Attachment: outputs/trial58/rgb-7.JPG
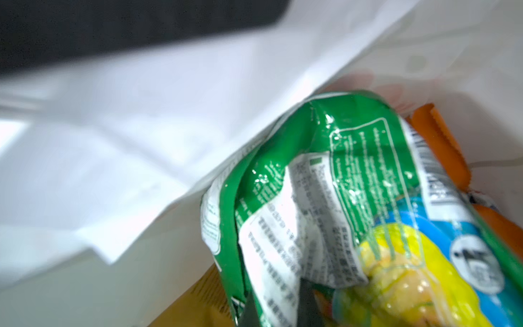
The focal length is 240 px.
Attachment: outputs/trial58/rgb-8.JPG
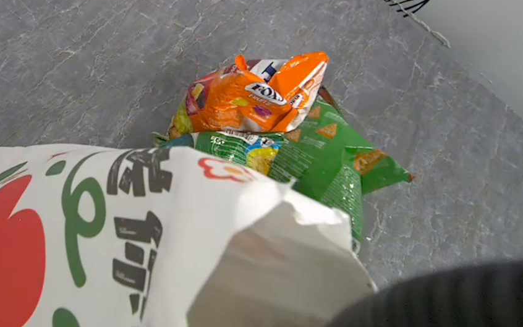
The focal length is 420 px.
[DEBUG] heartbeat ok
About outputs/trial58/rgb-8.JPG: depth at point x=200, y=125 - 365 millimetres
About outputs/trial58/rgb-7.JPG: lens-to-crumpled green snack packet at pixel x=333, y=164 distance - 80 millimetres
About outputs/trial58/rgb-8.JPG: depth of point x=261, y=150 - 373 millimetres
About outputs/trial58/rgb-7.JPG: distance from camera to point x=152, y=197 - 67 millimetres
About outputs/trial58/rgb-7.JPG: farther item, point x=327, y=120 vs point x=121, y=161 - Point x=327, y=120
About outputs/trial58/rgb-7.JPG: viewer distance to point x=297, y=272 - 75 millimetres
